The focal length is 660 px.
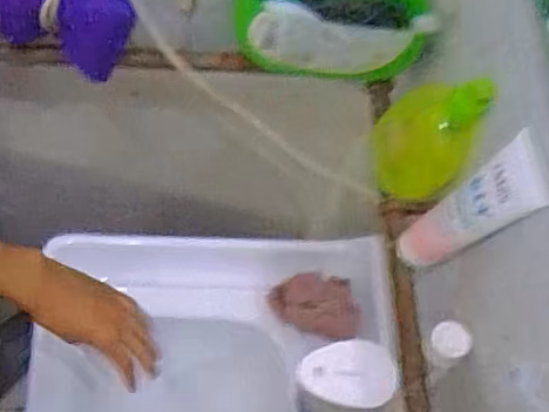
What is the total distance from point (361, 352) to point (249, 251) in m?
0.226

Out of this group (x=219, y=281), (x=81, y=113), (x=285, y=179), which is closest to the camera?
(x=219, y=281)

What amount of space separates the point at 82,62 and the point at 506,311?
47.1cm

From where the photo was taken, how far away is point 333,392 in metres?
0.588

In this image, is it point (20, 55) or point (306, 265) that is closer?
point (20, 55)

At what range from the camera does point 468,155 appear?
1.998ft

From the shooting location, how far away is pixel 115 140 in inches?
36.39

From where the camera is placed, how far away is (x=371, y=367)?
0.591 meters

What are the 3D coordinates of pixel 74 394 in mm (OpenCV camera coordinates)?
(-229, 217, 730)

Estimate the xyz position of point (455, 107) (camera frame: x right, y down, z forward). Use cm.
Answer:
(15.3, -8.5, 60.1)

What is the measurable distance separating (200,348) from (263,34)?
367 mm

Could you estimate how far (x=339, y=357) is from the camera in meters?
0.595

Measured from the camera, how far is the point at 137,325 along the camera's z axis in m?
0.648

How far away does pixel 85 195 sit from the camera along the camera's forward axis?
3.439 feet

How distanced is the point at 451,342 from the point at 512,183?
0.506 ft

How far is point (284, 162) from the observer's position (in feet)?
3.368

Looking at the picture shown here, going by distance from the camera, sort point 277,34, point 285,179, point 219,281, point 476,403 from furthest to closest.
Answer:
point 285,179
point 219,281
point 277,34
point 476,403

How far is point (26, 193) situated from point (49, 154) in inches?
4.21

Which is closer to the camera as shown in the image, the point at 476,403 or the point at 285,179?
the point at 476,403

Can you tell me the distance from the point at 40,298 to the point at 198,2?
0.339 metres

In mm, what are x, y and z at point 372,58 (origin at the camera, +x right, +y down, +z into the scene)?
(92, -143, 663)

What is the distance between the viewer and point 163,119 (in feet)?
2.907

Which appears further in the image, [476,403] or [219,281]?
[219,281]
